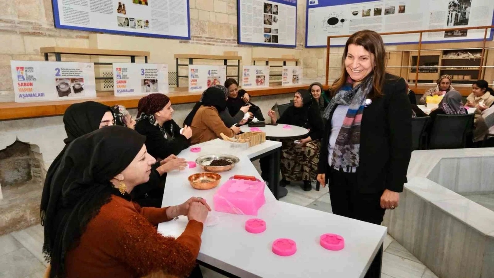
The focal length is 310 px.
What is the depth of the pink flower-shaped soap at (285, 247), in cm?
108.8
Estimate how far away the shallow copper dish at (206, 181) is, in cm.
173.9
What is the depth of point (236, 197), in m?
1.402
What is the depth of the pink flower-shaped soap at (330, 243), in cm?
111.4
